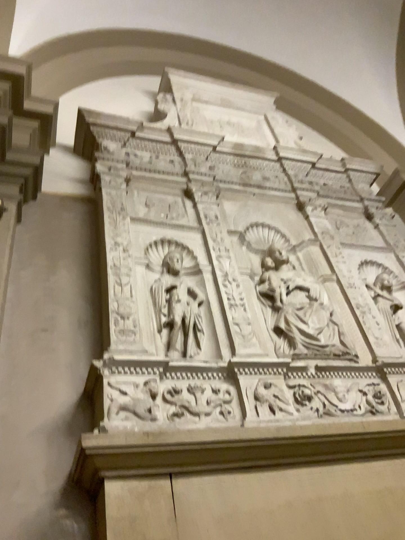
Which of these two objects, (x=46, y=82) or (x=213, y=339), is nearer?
(x=213, y=339)

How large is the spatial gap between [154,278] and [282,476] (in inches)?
42.2

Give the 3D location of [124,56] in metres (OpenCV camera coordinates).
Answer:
(-0.67, -1.79, 3.85)

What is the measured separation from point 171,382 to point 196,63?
133 inches

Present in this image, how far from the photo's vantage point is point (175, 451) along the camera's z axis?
5.11 feet

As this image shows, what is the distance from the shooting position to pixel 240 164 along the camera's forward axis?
3.21 metres

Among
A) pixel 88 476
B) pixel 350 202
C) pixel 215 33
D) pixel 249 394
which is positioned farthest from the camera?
pixel 215 33

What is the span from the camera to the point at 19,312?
6.80ft

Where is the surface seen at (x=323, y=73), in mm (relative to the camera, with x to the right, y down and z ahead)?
(1125, -1835, 4277)

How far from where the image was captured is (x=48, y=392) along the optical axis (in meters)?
1.85

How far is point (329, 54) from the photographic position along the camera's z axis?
423cm

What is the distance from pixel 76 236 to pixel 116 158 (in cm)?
55

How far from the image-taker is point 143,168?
2803mm

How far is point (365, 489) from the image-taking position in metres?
1.74

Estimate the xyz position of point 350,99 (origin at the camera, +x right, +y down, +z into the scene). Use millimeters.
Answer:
(1371, -1582, 4238)

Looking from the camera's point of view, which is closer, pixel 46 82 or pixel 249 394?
pixel 249 394

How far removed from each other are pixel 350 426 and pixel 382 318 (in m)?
0.92

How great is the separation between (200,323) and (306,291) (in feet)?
2.19

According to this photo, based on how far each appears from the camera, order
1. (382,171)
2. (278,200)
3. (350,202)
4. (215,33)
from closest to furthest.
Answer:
(278,200) → (350,202) → (382,171) → (215,33)

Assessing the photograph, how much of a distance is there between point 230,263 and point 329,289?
613mm

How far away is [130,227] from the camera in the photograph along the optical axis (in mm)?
2436

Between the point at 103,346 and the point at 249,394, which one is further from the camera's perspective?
the point at 103,346

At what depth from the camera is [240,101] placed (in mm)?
3754
